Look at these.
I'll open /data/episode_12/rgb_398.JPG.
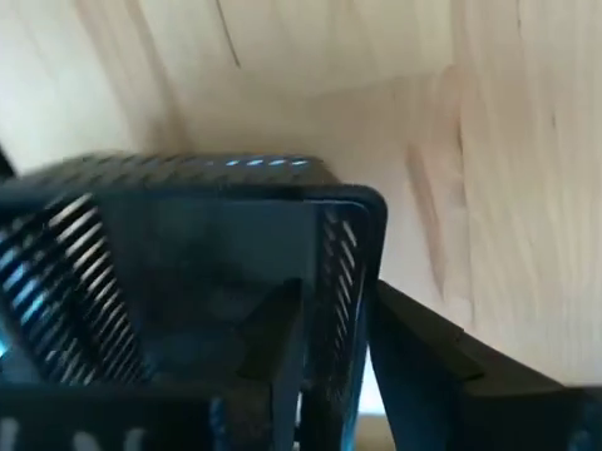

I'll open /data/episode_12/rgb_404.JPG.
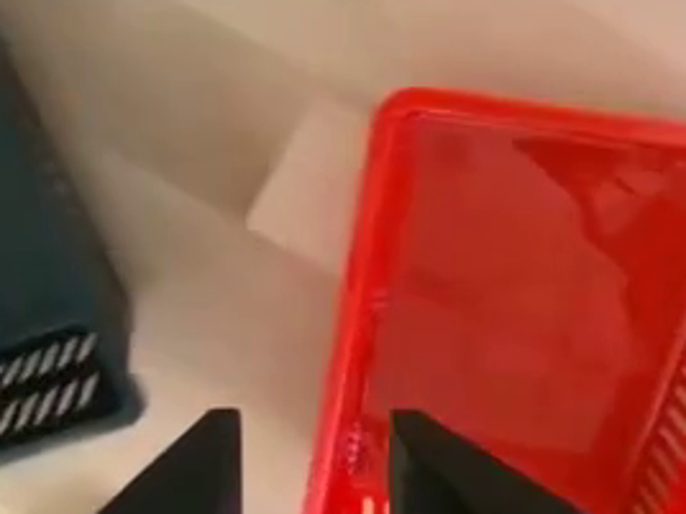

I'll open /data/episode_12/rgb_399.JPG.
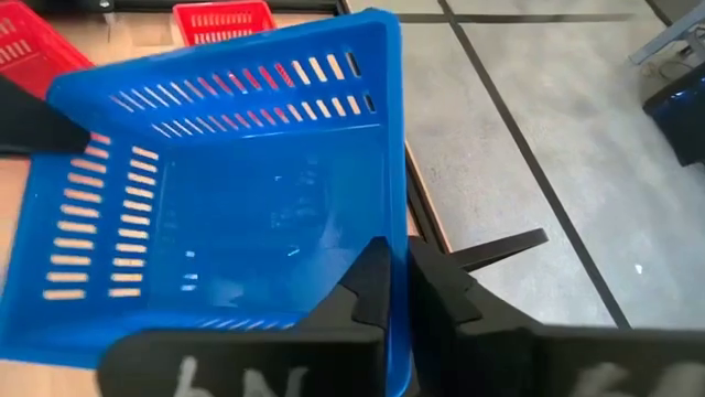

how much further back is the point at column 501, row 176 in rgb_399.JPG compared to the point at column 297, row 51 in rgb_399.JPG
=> roughly 1.552 m
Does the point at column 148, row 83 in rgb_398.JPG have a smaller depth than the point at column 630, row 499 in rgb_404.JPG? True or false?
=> true
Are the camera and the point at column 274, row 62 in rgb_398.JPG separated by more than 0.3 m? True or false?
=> false
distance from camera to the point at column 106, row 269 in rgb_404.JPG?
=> roughly 0.227 m
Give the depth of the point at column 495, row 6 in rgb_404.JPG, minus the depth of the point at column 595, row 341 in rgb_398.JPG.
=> 0.063 m
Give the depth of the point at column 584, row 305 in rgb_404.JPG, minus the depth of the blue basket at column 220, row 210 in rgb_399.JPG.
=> 0.058 m
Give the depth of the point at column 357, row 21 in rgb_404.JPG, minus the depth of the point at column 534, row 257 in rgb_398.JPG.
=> 0.077 m
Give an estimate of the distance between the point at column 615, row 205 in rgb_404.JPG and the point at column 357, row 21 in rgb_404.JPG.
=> roughly 0.081 m
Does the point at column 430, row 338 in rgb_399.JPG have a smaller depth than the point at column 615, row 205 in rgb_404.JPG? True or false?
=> true
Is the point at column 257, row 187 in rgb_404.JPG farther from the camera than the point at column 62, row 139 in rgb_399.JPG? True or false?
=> true
